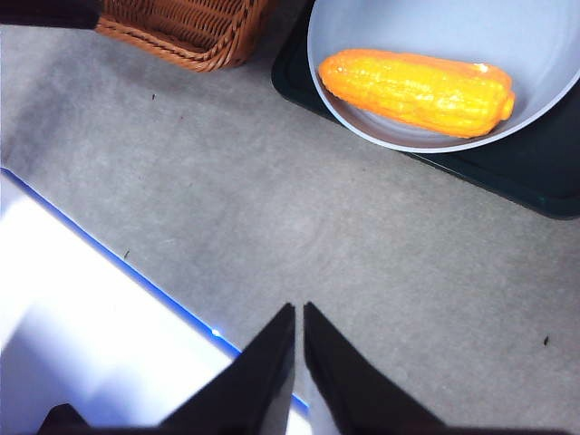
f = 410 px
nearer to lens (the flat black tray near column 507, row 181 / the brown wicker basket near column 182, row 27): flat black tray
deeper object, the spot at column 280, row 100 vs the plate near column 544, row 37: spot at column 280, row 100
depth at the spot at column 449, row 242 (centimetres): 28.8
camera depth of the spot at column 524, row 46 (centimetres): 28.8
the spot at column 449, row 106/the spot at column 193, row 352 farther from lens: spot at column 193, row 352
